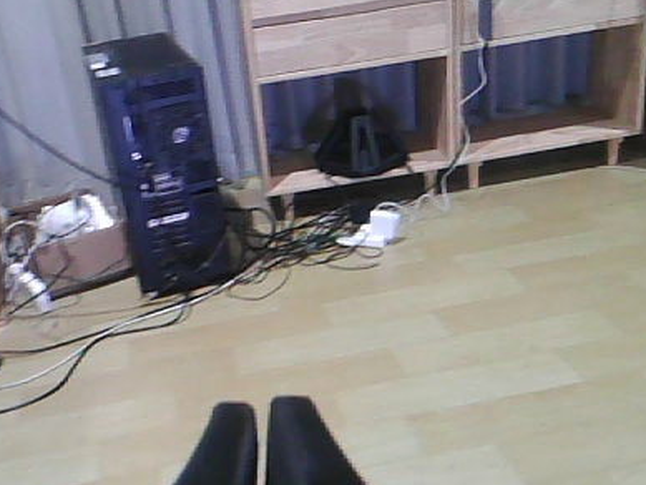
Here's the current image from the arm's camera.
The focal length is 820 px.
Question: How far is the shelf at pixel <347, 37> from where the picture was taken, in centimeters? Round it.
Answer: 232cm

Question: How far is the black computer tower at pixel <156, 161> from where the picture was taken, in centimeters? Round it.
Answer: 202cm

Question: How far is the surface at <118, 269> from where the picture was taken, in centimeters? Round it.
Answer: 227cm

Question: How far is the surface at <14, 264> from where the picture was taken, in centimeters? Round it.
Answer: 221cm

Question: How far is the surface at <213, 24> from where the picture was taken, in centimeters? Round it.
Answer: 262cm

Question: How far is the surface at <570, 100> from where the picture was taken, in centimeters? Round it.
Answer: 295cm

